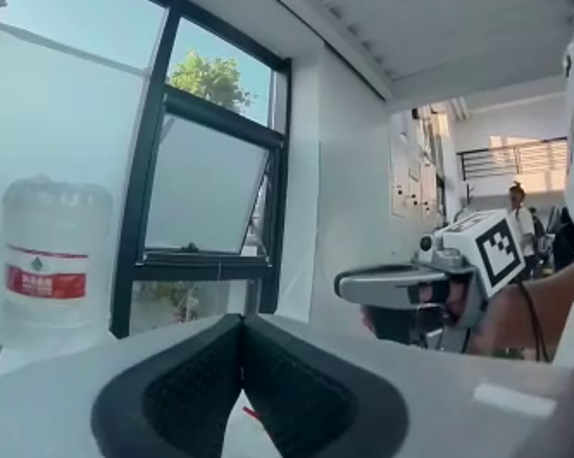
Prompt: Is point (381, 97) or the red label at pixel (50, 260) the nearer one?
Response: red label at pixel (50, 260)

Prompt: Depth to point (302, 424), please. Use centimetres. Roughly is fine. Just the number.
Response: 8

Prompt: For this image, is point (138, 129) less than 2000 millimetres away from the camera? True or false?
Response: True

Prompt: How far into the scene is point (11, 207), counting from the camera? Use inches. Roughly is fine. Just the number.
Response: 15

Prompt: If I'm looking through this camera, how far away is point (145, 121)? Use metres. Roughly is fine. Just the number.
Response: 0.98

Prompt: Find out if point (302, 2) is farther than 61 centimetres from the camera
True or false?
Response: True

